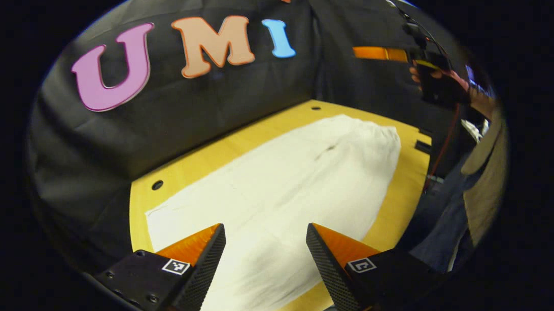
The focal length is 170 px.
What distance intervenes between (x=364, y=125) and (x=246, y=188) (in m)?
0.517

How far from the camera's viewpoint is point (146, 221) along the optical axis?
292mm

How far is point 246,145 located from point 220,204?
26.7 centimetres

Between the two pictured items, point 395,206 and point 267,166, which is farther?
point 267,166

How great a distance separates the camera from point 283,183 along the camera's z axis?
0.384 m

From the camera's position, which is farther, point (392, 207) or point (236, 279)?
point (392, 207)

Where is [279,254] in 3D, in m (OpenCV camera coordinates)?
(0.009, 0.201, 0.240)

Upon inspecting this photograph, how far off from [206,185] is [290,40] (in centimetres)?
72.8

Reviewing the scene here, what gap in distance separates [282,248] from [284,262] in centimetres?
3.3

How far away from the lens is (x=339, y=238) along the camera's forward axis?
0.353 feet

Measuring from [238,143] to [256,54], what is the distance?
402 mm

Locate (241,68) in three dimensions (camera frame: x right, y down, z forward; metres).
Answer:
(-0.123, -0.362, 0.500)

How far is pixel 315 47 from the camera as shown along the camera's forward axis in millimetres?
607

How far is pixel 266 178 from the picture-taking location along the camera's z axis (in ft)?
1.339

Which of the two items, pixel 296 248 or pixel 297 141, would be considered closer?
pixel 296 248

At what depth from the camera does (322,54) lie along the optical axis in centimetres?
64.2

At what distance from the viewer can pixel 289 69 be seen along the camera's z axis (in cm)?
62.6

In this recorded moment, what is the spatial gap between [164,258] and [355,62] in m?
1.083

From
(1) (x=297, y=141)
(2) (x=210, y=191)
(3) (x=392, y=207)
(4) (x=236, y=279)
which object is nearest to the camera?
(4) (x=236, y=279)

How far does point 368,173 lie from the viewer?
14.68 inches

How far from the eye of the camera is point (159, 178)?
0.443m

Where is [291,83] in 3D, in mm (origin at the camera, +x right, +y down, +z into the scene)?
(71, -370, 672)

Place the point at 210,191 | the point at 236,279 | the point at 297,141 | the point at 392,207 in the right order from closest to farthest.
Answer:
the point at 236,279, the point at 392,207, the point at 210,191, the point at 297,141
